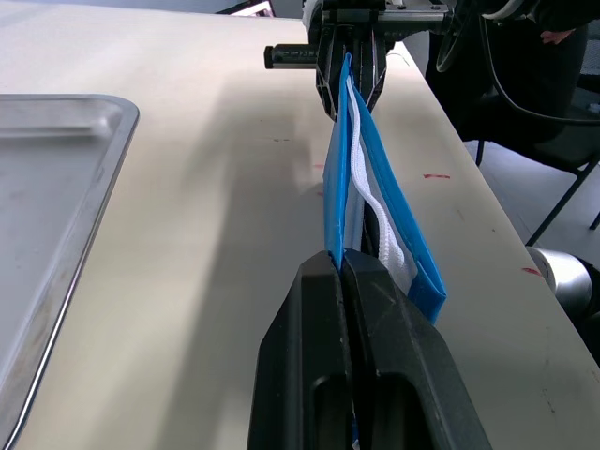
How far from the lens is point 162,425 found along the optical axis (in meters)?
0.14

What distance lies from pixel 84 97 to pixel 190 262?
205 millimetres

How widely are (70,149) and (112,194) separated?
0.273 feet

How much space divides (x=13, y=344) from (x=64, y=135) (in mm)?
208

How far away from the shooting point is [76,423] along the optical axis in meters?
0.14

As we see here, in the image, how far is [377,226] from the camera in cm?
11.0

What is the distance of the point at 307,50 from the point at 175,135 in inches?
5.31

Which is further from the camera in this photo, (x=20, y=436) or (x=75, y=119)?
(x=75, y=119)

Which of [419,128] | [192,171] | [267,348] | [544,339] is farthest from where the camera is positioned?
[419,128]

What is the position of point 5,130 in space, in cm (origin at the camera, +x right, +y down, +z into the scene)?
(-25.1, -8.0, 30.7)

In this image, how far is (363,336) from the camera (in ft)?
0.21

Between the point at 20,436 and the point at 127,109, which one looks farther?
the point at 127,109

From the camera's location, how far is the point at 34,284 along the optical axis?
0.19 metres

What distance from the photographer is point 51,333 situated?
0.15 metres

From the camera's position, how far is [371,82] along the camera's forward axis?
0.667ft

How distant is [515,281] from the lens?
0.20m

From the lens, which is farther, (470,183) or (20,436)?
(470,183)

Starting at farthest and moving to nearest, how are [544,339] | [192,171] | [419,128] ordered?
1. [419,128]
2. [192,171]
3. [544,339]

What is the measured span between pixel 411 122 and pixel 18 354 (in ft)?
1.10

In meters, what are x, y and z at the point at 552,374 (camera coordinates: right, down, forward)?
(0.111, 0.066, 0.160)

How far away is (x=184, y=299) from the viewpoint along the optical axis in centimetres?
18.3

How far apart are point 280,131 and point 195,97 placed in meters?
0.11

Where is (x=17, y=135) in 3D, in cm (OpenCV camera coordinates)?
(-24.1, -7.7, 30.7)
